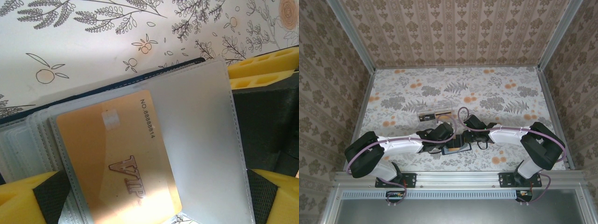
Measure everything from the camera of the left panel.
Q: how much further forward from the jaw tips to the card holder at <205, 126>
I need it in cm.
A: 1.9 centimeters
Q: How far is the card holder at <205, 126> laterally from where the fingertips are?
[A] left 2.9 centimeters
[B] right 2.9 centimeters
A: B
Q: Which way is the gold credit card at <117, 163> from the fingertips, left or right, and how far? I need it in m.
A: Left 0.019 meters
